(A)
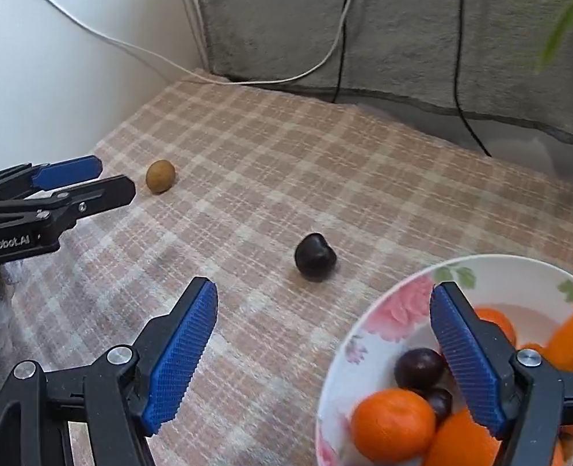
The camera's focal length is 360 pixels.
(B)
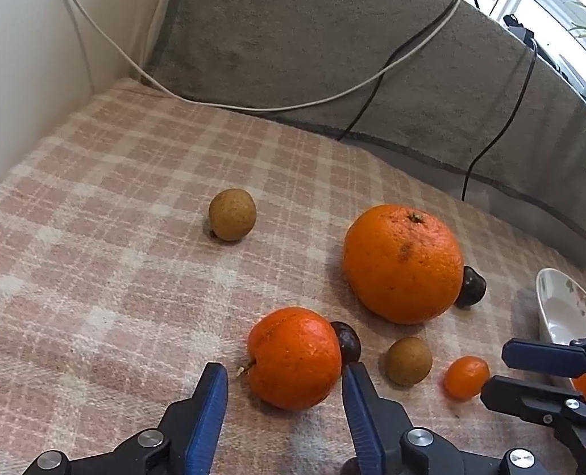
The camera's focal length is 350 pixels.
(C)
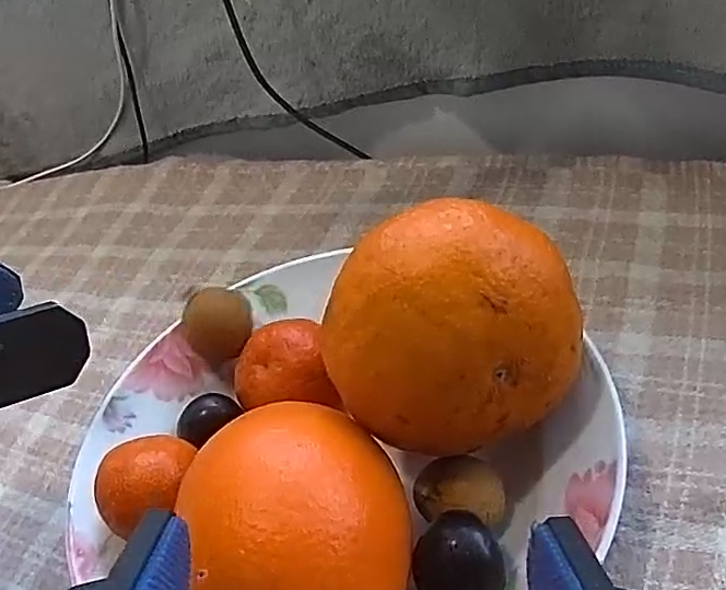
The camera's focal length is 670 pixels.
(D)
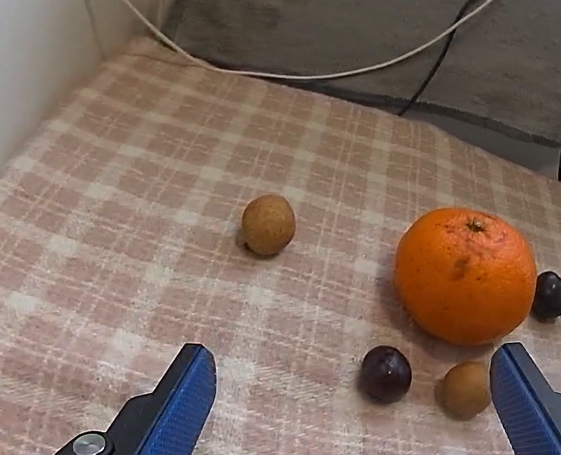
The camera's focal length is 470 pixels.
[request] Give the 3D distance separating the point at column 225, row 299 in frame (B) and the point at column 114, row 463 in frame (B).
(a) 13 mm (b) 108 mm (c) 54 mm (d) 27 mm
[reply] (b) 108 mm
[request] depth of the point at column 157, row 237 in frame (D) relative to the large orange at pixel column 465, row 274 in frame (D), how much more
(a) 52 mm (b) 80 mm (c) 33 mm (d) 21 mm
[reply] (c) 33 mm
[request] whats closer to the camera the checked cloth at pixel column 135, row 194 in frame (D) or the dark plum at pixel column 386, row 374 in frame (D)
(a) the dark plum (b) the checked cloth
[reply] (a) the dark plum
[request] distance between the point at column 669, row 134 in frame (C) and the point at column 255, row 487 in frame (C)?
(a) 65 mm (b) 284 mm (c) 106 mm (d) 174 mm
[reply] (b) 284 mm
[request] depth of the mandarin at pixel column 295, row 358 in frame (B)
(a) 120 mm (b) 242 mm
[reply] (a) 120 mm
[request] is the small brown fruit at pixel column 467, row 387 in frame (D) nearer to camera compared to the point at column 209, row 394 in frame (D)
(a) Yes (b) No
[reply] (b) No
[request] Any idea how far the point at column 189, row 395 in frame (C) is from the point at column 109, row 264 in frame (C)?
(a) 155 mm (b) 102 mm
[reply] (a) 155 mm
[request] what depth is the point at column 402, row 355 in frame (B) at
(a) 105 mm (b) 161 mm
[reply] (b) 161 mm
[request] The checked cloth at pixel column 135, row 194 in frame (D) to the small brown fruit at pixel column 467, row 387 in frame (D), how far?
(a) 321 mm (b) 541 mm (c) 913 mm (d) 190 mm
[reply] (d) 190 mm
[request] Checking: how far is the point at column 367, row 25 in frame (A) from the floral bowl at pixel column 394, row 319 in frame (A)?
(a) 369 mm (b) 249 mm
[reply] (b) 249 mm
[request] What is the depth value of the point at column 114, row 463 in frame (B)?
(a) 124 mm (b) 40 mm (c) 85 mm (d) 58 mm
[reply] (d) 58 mm
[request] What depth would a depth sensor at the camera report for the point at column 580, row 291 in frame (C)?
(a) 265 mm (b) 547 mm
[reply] (a) 265 mm
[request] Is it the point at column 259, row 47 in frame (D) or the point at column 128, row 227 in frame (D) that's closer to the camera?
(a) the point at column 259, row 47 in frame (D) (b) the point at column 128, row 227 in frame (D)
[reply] (b) the point at column 128, row 227 in frame (D)
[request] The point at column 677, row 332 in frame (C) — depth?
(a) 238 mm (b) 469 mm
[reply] (a) 238 mm
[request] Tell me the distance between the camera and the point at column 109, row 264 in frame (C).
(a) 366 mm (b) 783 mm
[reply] (a) 366 mm
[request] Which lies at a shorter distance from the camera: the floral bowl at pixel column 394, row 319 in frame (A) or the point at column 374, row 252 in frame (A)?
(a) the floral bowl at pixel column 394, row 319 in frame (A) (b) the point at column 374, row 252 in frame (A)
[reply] (a) the floral bowl at pixel column 394, row 319 in frame (A)
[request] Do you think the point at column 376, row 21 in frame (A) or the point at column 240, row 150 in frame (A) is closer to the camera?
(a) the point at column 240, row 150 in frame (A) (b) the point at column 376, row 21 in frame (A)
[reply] (b) the point at column 376, row 21 in frame (A)
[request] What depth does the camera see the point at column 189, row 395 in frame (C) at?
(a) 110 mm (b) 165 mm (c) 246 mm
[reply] (c) 246 mm
